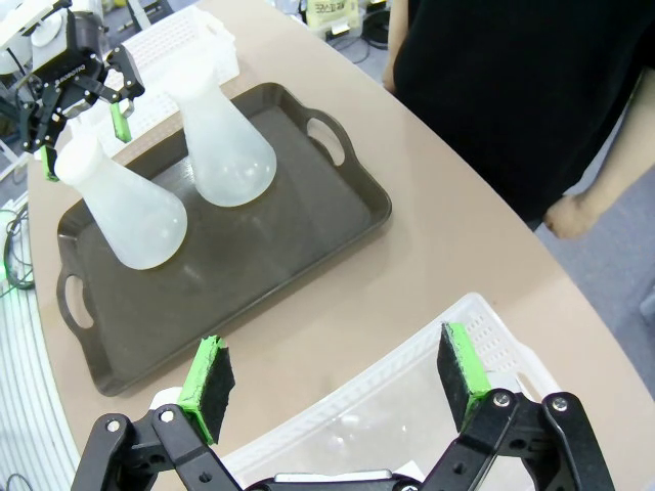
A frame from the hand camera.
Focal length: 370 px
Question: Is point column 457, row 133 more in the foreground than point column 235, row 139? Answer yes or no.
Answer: no

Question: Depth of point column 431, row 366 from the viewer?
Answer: 33.8 cm

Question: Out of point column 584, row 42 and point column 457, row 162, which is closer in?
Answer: point column 584, row 42

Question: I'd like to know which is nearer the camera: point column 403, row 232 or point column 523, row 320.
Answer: point column 523, row 320

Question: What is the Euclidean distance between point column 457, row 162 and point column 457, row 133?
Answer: 7.3 cm

